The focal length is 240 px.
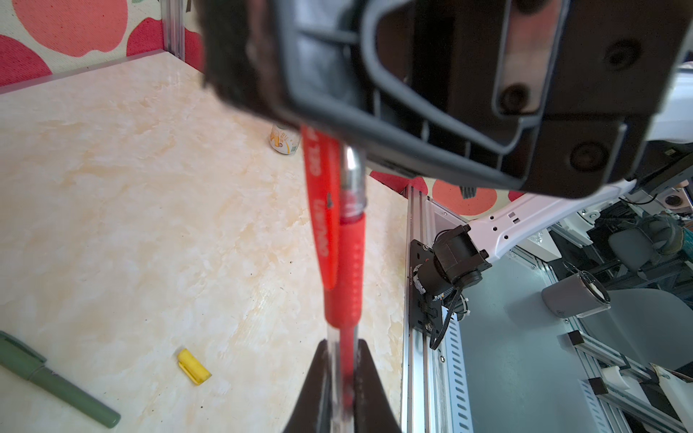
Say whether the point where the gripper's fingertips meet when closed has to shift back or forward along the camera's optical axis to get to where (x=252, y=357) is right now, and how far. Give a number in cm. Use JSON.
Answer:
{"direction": "forward", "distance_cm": 20.7}

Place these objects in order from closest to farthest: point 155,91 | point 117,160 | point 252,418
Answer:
point 252,418
point 117,160
point 155,91

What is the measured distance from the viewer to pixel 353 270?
64 millimetres

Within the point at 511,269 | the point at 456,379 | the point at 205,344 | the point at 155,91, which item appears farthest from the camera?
the point at 511,269

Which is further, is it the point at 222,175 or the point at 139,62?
the point at 139,62

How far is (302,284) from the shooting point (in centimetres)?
38.8

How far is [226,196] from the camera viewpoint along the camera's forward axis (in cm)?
42.3

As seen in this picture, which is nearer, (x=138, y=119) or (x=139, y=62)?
(x=138, y=119)

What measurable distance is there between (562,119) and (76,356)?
394 millimetres

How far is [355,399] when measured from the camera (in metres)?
0.071

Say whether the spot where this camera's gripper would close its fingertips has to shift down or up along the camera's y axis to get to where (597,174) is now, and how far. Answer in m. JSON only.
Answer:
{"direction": "up", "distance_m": 0.060}

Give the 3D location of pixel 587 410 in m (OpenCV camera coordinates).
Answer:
(0.513, 0.387, 0.504)

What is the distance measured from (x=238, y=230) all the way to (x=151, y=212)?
4.66 inches

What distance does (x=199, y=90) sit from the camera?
55.7 centimetres

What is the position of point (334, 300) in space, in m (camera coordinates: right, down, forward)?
(-0.002, 0.023, 0.067)

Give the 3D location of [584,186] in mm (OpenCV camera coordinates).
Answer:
(67, -6, 66)

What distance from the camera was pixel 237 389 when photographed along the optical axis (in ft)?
0.907

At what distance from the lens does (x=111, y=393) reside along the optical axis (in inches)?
9.18

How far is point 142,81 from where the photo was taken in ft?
1.616

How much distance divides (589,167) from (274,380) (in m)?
0.343

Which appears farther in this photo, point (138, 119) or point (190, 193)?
point (138, 119)

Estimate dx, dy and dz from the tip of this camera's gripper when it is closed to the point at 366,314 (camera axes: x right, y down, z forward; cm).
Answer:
(4.3, 11.1, 31.4)

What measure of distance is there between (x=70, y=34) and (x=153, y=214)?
382mm

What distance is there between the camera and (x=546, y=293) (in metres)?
0.672

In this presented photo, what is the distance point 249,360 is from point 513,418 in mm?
453

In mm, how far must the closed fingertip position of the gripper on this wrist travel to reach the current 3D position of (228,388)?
258

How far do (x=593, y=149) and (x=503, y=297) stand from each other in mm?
678
